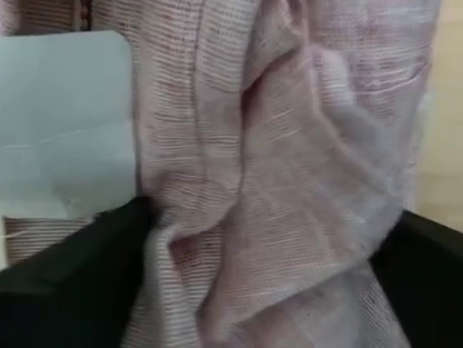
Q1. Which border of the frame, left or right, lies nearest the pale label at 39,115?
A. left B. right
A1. A

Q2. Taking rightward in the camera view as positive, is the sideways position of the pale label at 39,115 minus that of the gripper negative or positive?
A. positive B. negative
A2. B

